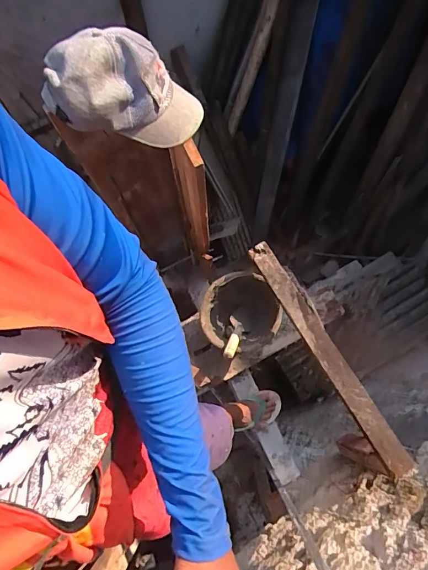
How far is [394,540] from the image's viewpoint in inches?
29.47

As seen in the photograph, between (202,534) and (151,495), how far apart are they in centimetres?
23.4

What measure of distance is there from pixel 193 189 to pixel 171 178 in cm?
11.6

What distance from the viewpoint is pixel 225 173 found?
2.791m

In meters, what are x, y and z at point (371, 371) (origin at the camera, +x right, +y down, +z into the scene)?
(0.931, 0.510, 2.345)

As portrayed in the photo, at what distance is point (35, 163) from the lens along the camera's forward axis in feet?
0.908

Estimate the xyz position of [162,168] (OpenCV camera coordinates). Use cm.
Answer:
(-11.4, -25.6, 87.6)

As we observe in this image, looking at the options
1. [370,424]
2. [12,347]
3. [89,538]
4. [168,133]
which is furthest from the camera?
[370,424]

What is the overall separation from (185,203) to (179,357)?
64.1cm

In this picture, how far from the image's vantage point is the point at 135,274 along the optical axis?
366 millimetres

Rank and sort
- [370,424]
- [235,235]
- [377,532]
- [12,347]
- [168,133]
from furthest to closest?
[235,235], [370,424], [377,532], [168,133], [12,347]

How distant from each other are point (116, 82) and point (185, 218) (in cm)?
48.7

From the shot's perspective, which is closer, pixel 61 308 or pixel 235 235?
pixel 61 308

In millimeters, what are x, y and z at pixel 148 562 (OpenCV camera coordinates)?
(-285, 1213, 1732)

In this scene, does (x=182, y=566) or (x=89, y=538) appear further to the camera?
(x=89, y=538)

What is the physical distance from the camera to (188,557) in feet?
1.126

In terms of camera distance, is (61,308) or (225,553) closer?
(61,308)

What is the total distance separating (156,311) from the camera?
1.237ft

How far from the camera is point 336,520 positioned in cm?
92.9

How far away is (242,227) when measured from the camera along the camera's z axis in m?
2.897

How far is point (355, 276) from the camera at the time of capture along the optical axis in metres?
2.777

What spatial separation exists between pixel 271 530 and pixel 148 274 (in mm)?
971

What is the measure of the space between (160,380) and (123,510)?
17.9 cm
